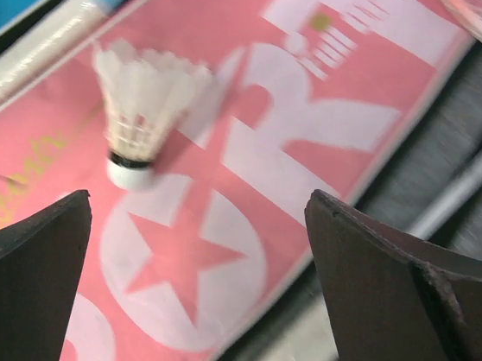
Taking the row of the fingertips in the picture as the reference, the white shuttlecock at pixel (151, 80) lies above it.
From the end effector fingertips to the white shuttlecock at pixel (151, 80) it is 69 millimetres.
